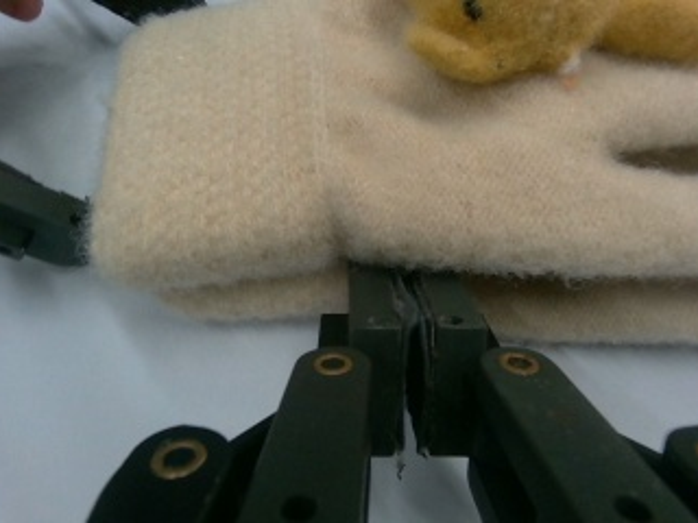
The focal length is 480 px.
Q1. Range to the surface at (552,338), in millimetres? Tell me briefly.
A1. About 93 millimeters.

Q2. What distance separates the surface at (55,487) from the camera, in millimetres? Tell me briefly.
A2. 104 millimeters or so.

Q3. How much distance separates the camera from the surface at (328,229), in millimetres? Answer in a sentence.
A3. It's about 91 millimeters away.

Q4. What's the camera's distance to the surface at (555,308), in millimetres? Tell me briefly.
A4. Roughly 94 millimeters from the viewpoint.

